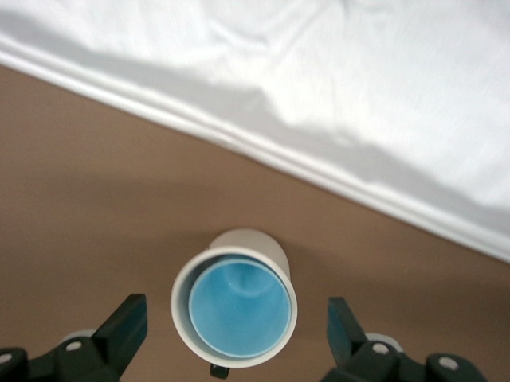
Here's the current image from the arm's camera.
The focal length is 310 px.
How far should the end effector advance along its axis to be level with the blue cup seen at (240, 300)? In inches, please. 4.3 inches
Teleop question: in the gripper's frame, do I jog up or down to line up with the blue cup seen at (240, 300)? down
